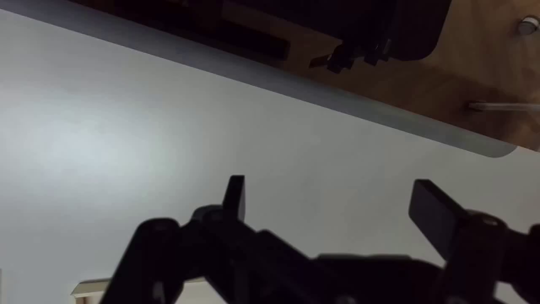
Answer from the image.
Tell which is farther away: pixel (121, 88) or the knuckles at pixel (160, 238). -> pixel (121, 88)
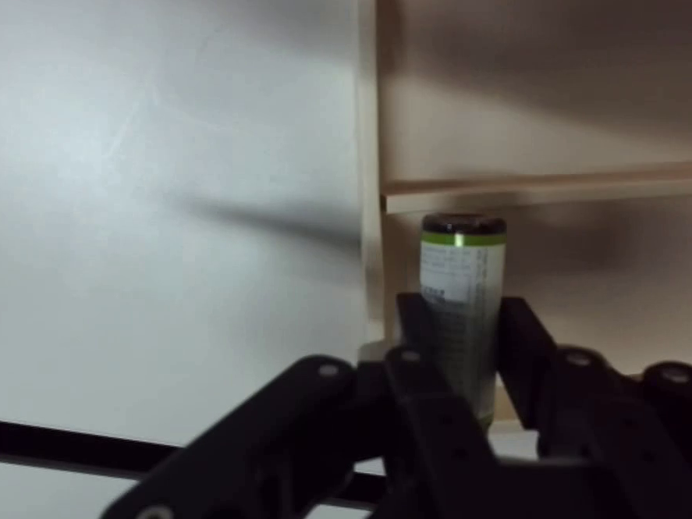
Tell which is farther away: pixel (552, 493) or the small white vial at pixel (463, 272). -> small white vial at pixel (463, 272)
